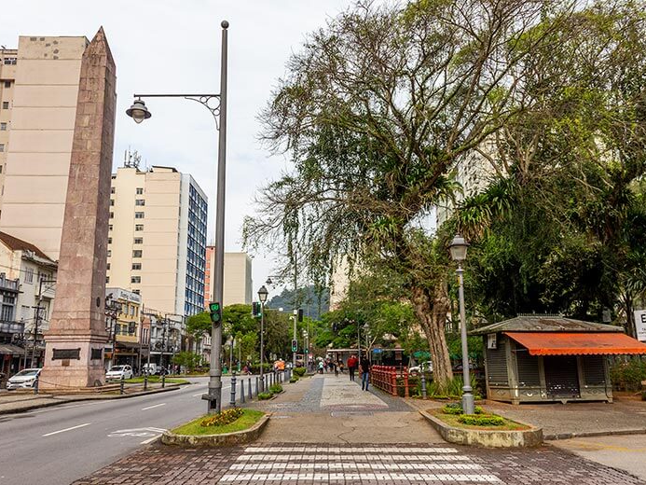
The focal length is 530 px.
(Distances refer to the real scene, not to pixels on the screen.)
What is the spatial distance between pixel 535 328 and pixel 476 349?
1500 cm

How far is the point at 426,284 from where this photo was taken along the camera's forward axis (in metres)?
19.6

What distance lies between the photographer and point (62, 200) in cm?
6932

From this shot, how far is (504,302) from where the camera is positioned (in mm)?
30479

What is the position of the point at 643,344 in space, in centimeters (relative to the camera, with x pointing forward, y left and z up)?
(1952, -1187, -378)

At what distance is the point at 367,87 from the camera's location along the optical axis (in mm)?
19609

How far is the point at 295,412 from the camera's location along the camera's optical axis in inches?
647

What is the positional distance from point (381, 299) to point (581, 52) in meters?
16.5

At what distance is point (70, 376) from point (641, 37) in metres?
30.9

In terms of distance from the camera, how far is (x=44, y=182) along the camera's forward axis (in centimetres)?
7032

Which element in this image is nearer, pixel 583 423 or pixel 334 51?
pixel 583 423

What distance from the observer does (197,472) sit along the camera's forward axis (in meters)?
8.40

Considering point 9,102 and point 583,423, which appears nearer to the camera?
point 583,423

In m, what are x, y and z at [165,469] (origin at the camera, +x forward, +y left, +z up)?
(8.60, 2.51, -3.63)

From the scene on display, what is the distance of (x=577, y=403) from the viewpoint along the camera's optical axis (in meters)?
18.8

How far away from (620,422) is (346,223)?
11.4 m

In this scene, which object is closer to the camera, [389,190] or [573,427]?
[573,427]

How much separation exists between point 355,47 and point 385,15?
4.77 ft

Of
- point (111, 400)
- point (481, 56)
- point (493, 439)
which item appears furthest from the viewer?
point (111, 400)

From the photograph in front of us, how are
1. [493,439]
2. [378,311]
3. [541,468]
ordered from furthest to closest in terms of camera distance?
[378,311] → [493,439] → [541,468]

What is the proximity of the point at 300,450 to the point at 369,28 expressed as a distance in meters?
14.1

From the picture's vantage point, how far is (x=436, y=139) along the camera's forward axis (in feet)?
71.7

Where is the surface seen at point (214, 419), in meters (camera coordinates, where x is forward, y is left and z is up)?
(11.54, 2.32, -3.79)
